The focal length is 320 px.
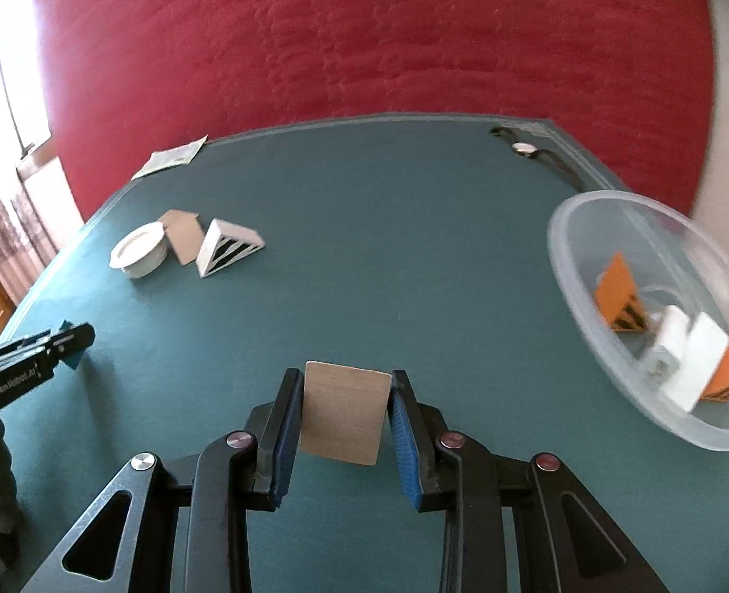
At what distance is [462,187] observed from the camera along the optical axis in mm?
291

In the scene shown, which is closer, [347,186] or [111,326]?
[111,326]

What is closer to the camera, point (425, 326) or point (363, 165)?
point (425, 326)

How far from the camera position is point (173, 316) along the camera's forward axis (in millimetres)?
209

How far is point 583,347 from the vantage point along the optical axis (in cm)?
15.9

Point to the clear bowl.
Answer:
[600,358]

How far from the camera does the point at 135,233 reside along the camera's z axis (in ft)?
0.86

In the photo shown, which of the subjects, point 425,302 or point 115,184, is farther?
point 115,184

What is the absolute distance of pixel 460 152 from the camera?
1.146 ft

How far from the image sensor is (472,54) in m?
0.41

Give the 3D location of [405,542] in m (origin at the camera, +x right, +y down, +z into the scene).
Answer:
(0.019, 0.102, 0.107)

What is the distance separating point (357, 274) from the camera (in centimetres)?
21.9

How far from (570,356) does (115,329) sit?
321 millimetres

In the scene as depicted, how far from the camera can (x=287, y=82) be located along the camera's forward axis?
0.47 metres

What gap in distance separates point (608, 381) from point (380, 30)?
1.805 feet

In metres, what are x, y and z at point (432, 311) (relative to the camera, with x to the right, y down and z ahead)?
(0.040, 0.009, 0.191)

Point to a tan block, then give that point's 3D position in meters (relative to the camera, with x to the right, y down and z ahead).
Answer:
(345, 418), at (-0.006, 0.044, 0.111)

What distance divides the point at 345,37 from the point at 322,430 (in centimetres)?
56.0

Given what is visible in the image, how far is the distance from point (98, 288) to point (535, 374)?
37.4 cm
